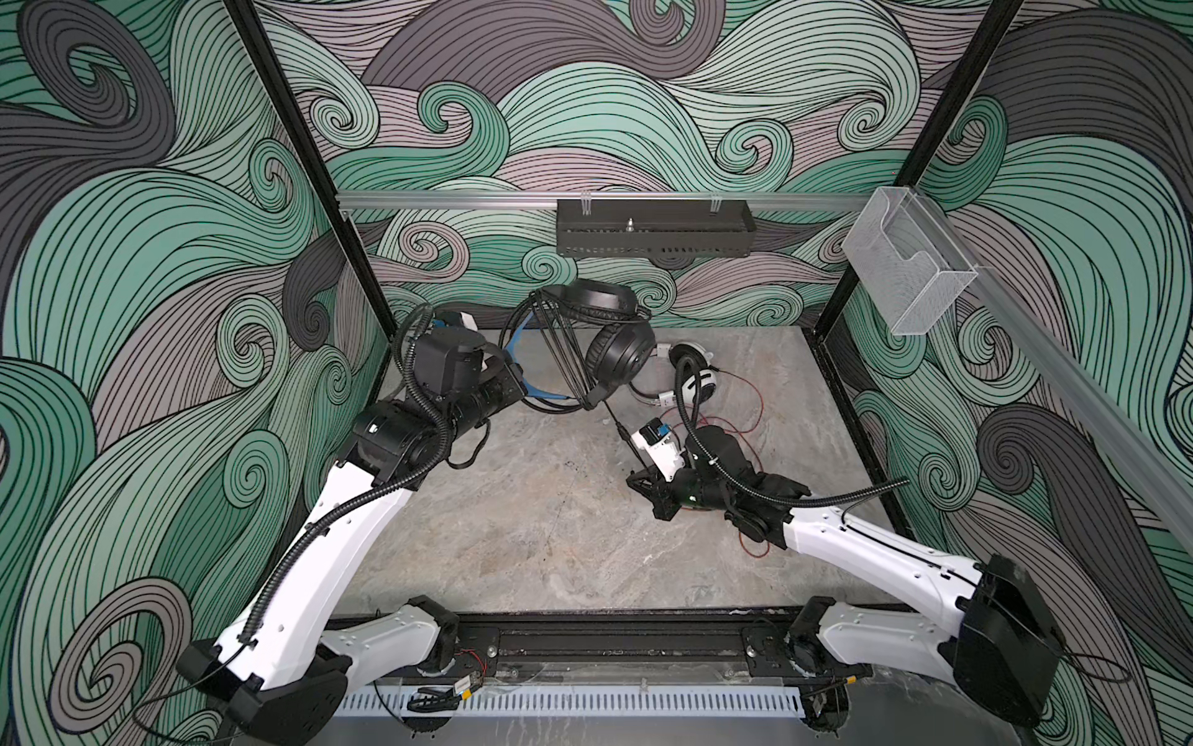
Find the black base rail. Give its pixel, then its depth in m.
(772, 636), 0.762 m
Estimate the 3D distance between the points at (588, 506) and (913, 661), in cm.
55.1
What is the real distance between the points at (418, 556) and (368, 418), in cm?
53.2
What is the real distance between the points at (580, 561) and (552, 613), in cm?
10.1
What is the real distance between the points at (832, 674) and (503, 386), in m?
0.698
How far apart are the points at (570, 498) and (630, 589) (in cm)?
20.8
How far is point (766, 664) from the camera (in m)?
0.733
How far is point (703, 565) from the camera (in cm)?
84.4
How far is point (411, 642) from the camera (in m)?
0.593
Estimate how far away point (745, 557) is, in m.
0.859
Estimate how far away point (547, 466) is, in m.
0.979
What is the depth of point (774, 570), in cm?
84.2
